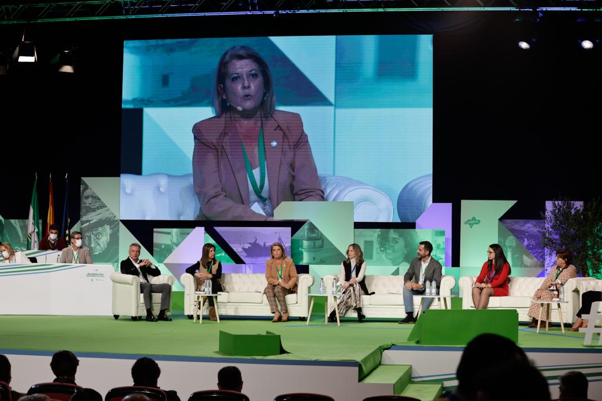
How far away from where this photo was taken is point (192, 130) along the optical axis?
22.2 m

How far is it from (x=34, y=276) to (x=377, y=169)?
5.14m

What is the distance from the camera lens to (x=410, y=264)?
2064cm

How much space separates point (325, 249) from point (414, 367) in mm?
9580

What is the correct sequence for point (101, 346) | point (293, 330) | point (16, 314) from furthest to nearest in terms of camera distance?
point (16, 314), point (293, 330), point (101, 346)

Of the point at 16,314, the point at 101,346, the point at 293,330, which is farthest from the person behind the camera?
the point at 16,314

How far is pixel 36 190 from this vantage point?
23122 mm

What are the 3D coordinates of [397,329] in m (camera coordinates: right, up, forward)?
(1.09, -1.46, 16.86)

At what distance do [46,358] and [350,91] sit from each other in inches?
456

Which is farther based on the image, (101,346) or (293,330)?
(293,330)

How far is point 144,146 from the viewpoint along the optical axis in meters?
22.5

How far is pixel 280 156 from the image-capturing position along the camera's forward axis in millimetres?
21925

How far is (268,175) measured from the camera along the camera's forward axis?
21.9m

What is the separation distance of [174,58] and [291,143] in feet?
7.44

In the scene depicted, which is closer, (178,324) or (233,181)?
(178,324)

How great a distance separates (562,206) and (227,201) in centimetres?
496

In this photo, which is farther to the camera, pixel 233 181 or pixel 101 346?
pixel 233 181

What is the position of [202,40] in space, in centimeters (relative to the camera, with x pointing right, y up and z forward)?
(-148, 241, 2233)

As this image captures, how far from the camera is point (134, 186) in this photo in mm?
22453

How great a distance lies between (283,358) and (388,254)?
11.2 metres

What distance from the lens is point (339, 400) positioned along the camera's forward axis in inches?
393

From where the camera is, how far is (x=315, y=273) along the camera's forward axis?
2168 cm

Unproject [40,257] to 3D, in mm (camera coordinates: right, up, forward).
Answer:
(-3700, -805, 21086)
